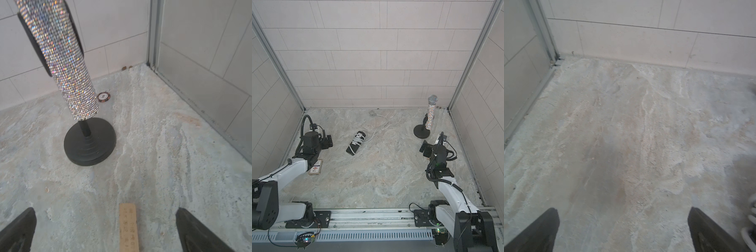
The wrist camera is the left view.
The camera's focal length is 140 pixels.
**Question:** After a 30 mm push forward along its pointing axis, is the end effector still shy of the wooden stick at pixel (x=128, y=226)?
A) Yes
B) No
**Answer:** A) Yes

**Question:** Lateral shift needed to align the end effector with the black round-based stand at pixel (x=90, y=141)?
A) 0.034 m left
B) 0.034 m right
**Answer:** A) 0.034 m left

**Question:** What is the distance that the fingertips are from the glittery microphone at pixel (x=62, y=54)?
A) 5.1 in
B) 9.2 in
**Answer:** A) 5.1 in

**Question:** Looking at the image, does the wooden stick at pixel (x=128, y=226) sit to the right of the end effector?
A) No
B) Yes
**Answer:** B) Yes

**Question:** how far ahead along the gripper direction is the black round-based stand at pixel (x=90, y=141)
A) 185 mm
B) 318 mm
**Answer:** A) 185 mm

